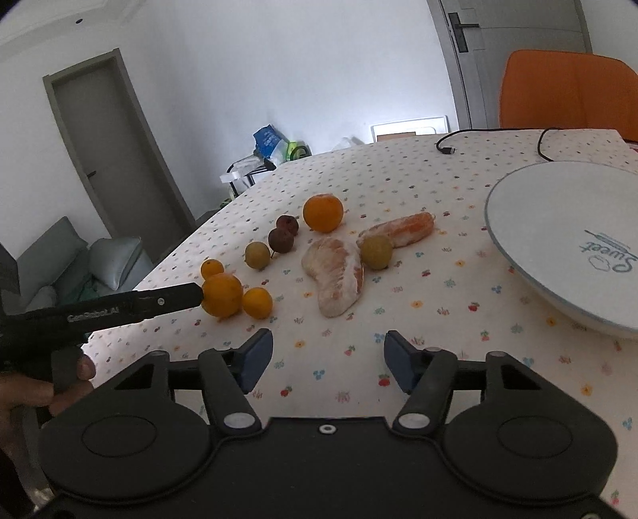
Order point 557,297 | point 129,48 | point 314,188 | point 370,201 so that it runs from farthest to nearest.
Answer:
1. point 129,48
2. point 314,188
3. point 370,201
4. point 557,297

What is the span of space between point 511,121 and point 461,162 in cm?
30.5

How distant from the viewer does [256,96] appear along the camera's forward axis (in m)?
1.785

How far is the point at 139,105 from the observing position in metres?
2.070

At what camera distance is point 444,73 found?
1271 millimetres

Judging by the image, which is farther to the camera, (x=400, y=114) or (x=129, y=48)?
(x=129, y=48)

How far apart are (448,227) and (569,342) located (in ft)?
0.485

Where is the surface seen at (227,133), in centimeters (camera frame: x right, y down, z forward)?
(-78.4, -102.4, 206.2)

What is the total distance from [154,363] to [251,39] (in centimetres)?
211.4

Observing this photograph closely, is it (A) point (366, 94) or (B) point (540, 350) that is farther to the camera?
(A) point (366, 94)

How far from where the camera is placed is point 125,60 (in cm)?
181.4

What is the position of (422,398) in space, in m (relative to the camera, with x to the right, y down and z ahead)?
(0.023, 0.033, 0.067)

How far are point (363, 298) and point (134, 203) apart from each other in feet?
8.691

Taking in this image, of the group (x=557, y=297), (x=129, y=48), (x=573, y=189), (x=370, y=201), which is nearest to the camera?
(x=557, y=297)

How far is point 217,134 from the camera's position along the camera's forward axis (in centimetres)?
210.0

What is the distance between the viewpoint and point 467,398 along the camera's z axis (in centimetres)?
11.8

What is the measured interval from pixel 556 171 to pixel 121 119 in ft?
9.501

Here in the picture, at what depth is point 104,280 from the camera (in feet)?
4.459

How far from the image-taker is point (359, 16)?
1.214 meters

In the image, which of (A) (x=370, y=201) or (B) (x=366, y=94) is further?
(B) (x=366, y=94)

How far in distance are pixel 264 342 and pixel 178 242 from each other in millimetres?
2842

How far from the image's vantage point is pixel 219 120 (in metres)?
2.004

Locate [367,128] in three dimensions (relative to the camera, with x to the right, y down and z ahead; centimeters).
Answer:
(23.5, -82.7, 166.9)
